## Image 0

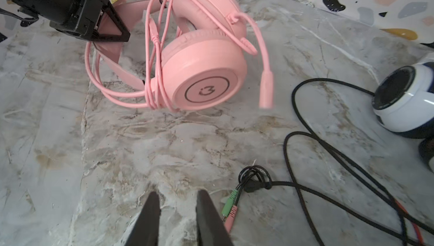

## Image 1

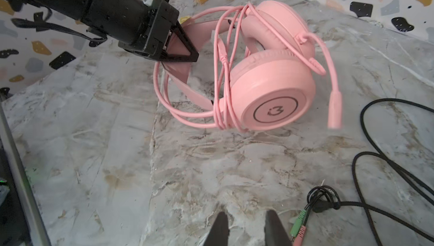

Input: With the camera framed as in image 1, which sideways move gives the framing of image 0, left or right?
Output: right
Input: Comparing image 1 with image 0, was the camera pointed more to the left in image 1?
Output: yes
